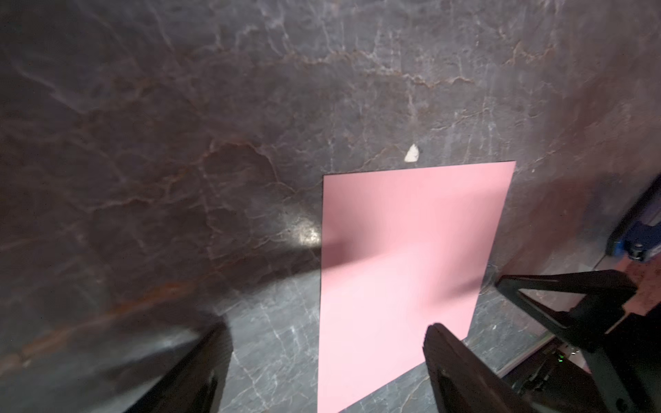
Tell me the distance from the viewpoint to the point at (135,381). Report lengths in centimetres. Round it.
roughly 9 cm
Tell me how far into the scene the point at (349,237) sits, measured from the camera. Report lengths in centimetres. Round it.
roughly 11 cm
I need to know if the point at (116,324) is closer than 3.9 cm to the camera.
no
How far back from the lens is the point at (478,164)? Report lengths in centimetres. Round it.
roughly 14 cm
